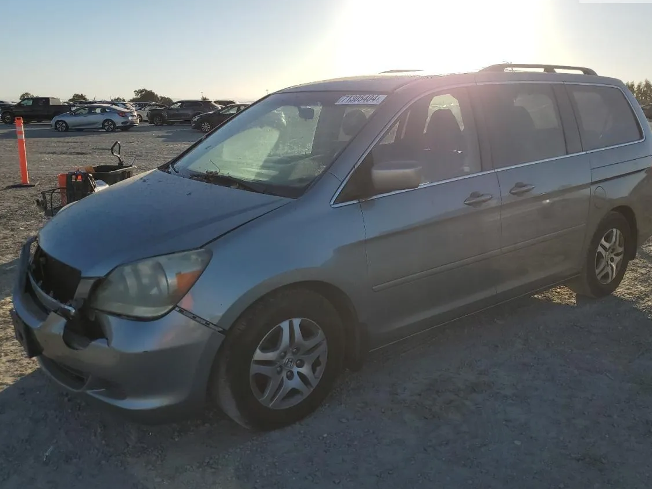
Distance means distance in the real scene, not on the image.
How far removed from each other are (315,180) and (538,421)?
1777 mm

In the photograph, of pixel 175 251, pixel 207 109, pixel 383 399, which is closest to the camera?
pixel 175 251

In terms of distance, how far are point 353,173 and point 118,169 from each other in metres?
3.50

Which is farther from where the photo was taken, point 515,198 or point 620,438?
point 515,198

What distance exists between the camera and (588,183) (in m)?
4.40

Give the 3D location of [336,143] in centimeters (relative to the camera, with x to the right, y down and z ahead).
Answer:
(6, -59, 347)

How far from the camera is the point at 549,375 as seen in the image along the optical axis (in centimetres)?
366

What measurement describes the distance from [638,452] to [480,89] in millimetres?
2372

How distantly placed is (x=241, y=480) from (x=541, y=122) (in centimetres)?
316

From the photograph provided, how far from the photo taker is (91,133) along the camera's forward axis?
29.0 meters

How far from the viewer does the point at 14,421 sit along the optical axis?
316 cm

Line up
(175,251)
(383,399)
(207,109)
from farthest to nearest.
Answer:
(207,109), (383,399), (175,251)

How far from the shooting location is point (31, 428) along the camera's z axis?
122 inches

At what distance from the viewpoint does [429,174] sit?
356cm

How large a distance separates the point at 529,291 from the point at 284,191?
2090mm

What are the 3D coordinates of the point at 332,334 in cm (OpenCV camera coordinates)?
(4, 48, 315)

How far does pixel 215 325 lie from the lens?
2.70m

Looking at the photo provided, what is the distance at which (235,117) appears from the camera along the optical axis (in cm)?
445

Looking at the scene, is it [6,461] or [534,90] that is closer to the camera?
[6,461]

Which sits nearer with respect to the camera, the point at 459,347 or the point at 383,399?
the point at 383,399

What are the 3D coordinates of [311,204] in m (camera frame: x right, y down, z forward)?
(-0.07, -0.21, 3.07)

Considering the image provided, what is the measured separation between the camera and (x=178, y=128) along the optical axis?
32776 millimetres

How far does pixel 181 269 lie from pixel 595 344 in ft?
9.69
